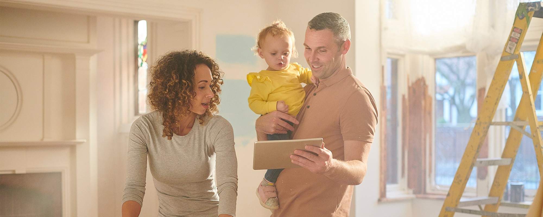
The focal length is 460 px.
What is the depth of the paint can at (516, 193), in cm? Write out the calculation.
Edges: (517, 182), (517, 202)
Real size ~ 16.1 cm
Size in pixels = 202 - 182 = 20 px
Distance from the camera = focal length * real size / size in pixels = 460 * 16.1 / 20 = 370.3 cm
